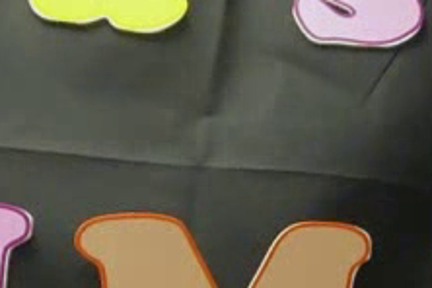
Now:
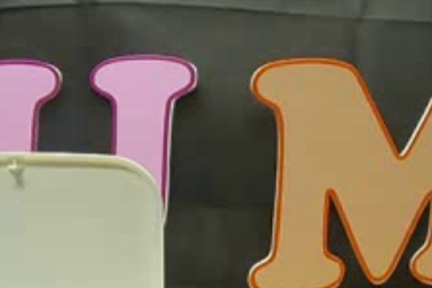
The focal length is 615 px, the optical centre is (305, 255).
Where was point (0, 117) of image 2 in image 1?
out of view
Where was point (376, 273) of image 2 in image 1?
out of view
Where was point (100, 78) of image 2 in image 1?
out of view
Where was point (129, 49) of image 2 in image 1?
out of view
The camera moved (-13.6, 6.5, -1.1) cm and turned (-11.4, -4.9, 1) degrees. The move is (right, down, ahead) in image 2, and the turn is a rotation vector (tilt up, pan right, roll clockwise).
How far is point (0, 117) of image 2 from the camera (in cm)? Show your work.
Match in image 1: out of view, so can't triangulate
Depth by eye ≈ 66.8 cm
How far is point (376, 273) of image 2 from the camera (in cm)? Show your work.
Match in image 1: out of view, so can't triangulate
Depth by eye ≈ 73.2 cm
